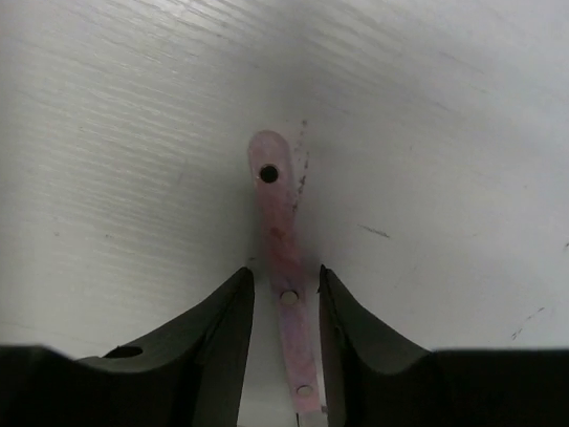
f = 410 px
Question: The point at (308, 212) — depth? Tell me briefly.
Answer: The point at (308, 212) sits 0.143 m from the camera.

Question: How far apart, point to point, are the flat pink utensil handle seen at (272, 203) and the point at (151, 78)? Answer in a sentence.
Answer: The estimated distance from the point at (151, 78) to the flat pink utensil handle seen at (272, 203) is 0.053 m.

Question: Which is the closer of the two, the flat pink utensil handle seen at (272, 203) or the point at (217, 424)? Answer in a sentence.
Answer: Of the point at (217, 424) and the flat pink utensil handle seen at (272, 203), the one nearer the lens is the point at (217, 424).

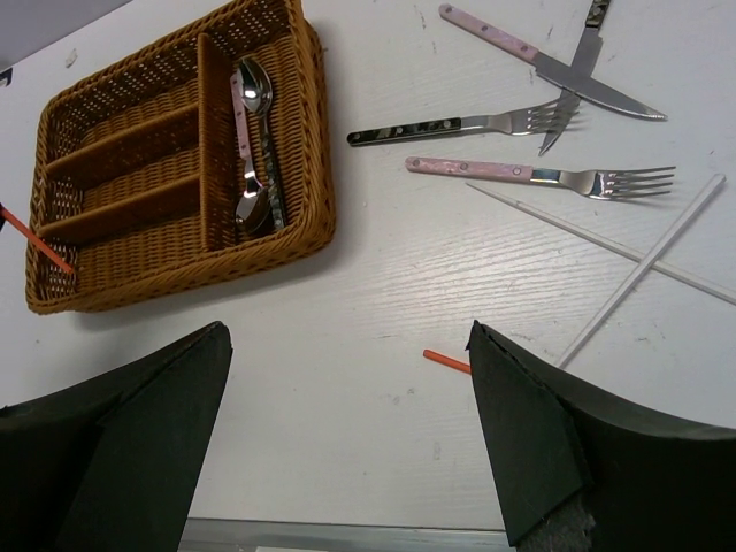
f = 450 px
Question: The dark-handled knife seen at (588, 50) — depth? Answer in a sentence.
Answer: The dark-handled knife seen at (588, 50) sits 0.378 m from the camera.

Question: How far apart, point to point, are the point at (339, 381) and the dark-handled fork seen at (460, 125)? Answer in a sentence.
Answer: The estimated distance from the dark-handled fork seen at (460, 125) to the point at (339, 381) is 0.256 m.

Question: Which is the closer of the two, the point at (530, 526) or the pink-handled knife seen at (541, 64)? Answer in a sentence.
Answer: Of the pink-handled knife seen at (541, 64) and the point at (530, 526), the one nearer the lens is the point at (530, 526).

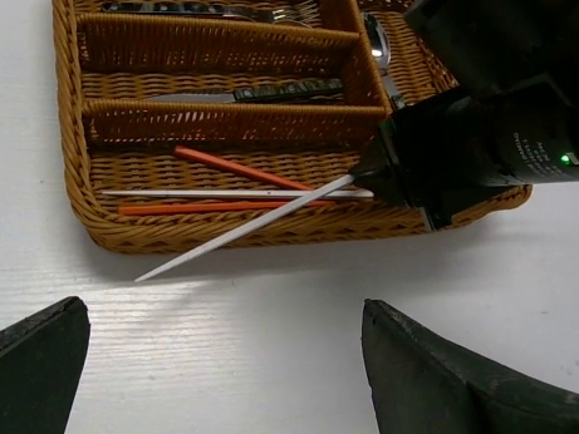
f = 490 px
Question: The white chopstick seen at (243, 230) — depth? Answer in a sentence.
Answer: The white chopstick seen at (243, 230) sits 0.343 m from the camera.

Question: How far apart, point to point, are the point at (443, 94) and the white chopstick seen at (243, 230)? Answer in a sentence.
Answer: The estimated distance from the white chopstick seen at (243, 230) to the point at (443, 94) is 0.153 m.

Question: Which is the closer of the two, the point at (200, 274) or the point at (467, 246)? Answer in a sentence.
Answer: Of the point at (467, 246) and the point at (200, 274), the one nearer the lens is the point at (200, 274).

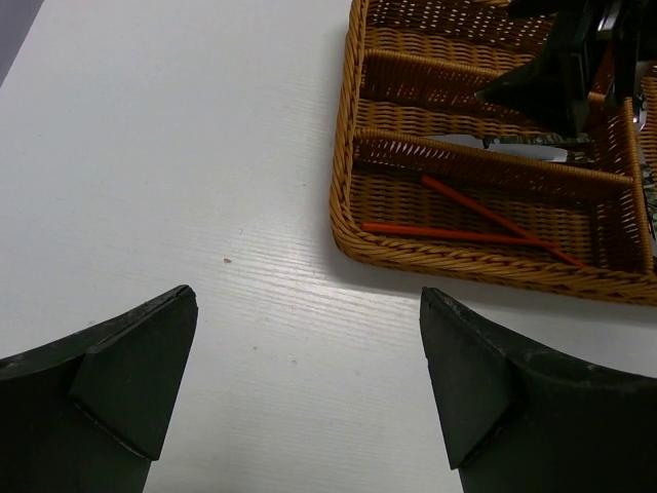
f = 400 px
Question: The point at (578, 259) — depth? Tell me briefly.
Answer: The point at (578, 259) sits 0.386 m from the camera.

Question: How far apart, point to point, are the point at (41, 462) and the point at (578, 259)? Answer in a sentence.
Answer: The estimated distance from the point at (578, 259) to the point at (41, 462) is 0.435 m.

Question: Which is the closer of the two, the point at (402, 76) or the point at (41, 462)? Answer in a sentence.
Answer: Of the point at (41, 462) and the point at (402, 76), the one nearer the lens is the point at (41, 462).

